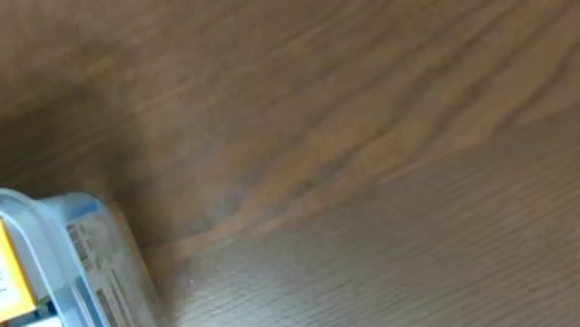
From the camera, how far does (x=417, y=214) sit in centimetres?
29.9

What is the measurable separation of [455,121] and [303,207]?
0.092 m

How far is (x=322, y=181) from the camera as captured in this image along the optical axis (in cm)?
29.9

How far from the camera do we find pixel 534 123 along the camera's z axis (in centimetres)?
29.6

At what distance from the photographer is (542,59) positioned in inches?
11.56

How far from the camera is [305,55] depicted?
0.969 ft

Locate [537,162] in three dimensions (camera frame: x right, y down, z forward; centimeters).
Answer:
(13.2, 0.0, 29.7)

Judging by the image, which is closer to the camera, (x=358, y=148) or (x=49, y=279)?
(x=49, y=279)

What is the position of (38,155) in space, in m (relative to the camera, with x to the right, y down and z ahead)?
(-0.135, -0.004, 0.301)

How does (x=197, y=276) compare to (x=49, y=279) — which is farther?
(x=197, y=276)

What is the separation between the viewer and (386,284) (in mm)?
302

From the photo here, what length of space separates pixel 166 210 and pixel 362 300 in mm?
118

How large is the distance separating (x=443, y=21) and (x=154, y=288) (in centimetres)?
20.9

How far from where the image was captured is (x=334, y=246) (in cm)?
30.1

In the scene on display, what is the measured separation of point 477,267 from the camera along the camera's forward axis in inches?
11.82

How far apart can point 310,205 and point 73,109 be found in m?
0.136

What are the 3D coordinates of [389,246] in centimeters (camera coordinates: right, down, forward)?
(5.4, 4.6, 30.1)

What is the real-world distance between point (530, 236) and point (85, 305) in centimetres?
22.7

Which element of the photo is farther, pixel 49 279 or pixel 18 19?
pixel 18 19

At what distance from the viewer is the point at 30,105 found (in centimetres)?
30.0

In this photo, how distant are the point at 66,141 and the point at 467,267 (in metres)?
0.227
